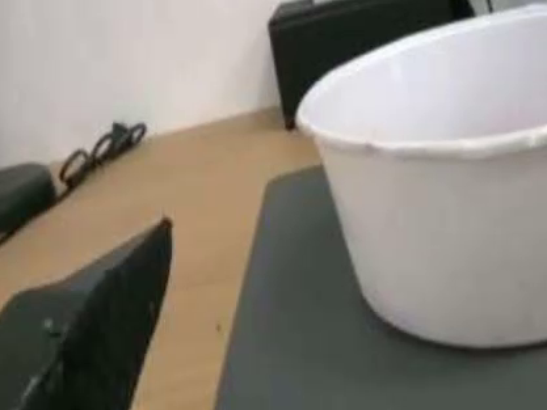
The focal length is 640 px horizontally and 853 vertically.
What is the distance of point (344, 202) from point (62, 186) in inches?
21.13

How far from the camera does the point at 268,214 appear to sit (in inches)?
21.39

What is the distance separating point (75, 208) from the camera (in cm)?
70.8

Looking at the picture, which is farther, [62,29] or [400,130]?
[62,29]

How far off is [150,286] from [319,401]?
0.211 meters

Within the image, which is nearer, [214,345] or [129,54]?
[214,345]

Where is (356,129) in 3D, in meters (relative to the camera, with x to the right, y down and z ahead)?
(0.056, -0.038, 0.419)

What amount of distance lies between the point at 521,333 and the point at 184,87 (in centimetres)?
64.4

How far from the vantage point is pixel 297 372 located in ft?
1.130

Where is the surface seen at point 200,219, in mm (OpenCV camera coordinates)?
(-62, 10, 581)

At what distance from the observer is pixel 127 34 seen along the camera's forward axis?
864 mm

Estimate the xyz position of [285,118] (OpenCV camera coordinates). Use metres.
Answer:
(0.016, -0.074, 0.737)

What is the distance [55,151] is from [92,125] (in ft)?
0.199

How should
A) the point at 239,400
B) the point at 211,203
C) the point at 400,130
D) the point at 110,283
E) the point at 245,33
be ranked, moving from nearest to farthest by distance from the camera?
the point at 110,283 → the point at 239,400 → the point at 400,130 → the point at 211,203 → the point at 245,33

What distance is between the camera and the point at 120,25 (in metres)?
0.862

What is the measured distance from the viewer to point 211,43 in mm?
853

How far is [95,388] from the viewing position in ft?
0.327

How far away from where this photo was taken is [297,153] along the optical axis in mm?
664

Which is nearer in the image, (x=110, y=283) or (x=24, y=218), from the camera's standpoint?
(x=110, y=283)

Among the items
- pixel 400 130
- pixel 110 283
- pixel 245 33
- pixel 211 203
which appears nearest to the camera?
pixel 110 283

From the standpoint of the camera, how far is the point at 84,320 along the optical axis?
0.322ft

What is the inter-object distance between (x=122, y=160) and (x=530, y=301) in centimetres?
62.3

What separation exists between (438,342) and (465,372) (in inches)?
0.81
